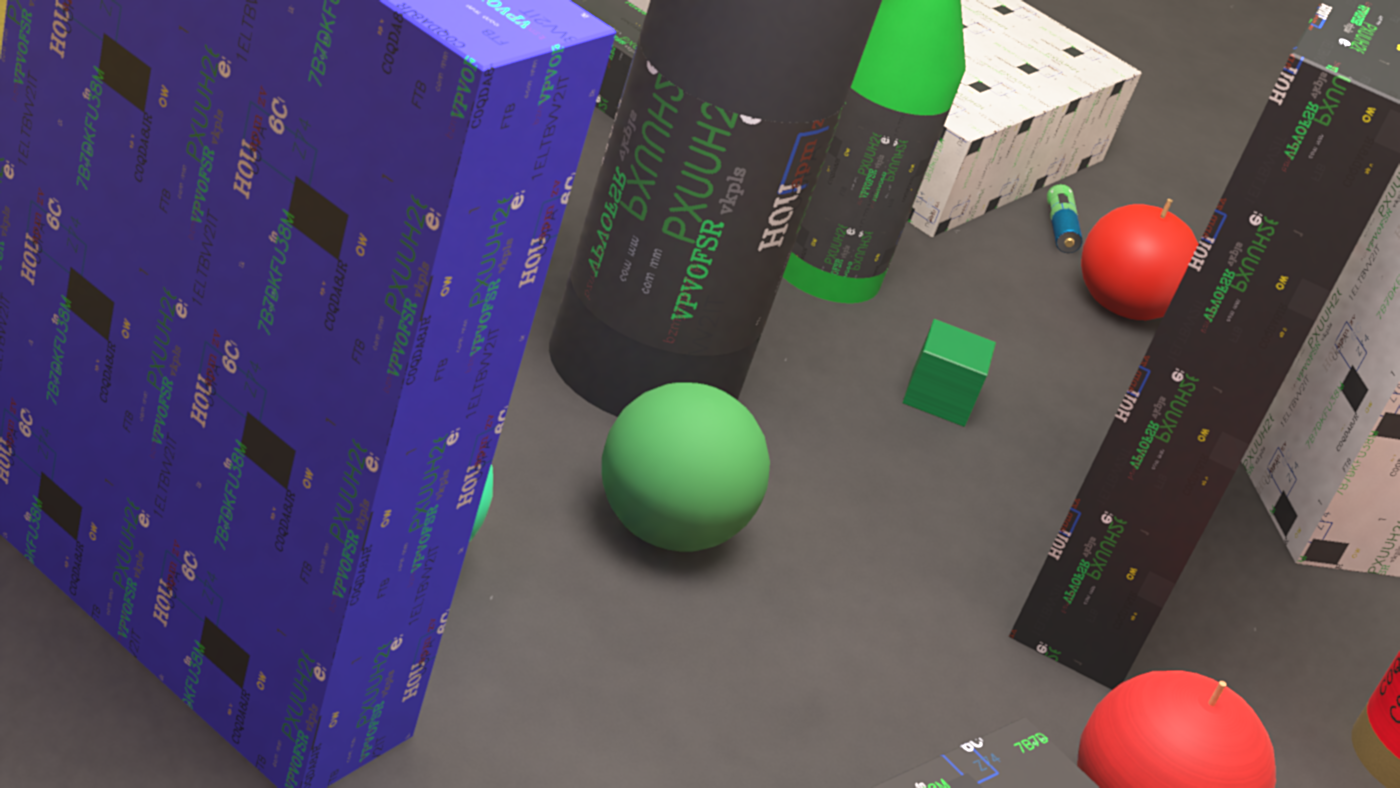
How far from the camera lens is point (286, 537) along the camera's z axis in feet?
2.242

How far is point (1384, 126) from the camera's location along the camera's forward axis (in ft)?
2.456

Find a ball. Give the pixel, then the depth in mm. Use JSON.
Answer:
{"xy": [685, 467], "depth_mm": 844}

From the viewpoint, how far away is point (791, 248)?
3.059 feet

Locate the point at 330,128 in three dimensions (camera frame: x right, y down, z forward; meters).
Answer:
(-0.102, -0.074, 0.613)

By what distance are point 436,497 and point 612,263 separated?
0.843 ft

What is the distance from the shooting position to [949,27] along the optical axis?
100.7 centimetres

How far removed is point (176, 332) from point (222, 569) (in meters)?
0.079

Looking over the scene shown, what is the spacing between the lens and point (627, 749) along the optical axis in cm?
78.9

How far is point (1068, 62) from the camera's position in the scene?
48.67 inches

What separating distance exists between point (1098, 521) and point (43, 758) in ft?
1.316

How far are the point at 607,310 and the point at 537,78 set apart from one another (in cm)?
33.9

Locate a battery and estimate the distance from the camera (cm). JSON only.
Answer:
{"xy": [1064, 219], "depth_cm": 118.6}

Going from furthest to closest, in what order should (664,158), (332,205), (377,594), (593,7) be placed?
(593,7)
(664,158)
(377,594)
(332,205)

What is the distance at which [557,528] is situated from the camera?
2.880 ft

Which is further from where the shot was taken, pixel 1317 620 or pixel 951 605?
pixel 1317 620

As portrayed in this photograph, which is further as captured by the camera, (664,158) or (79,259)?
(664,158)

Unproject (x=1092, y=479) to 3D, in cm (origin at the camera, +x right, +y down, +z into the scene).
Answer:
(15.1, 3.3, 85.4)

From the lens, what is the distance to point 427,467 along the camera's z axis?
0.665 meters
